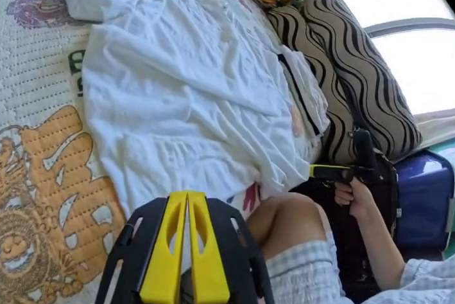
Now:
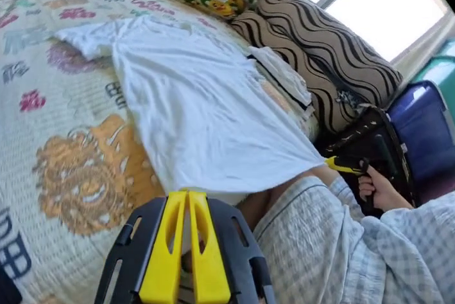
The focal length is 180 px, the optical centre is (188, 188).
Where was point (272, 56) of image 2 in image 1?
[303, 65]
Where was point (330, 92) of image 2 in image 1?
[346, 123]
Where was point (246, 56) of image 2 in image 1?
[275, 55]
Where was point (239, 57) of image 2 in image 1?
[266, 53]
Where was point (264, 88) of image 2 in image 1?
[285, 100]
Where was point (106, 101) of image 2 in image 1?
[63, 80]
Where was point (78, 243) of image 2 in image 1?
out of view
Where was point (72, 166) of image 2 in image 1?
out of view
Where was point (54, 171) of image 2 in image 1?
out of view
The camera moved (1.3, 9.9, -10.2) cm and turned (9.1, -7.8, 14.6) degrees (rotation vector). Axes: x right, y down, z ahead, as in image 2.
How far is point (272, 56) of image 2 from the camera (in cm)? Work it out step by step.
Same point in image 1: (303, 65)
Lens distortion: too large to triangulate
Depth by eye ≈ 64.8 cm
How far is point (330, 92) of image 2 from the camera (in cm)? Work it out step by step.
Same point in image 1: (346, 123)
Lens distortion: too large to triangulate
Depth by eye ≈ 74.2 cm
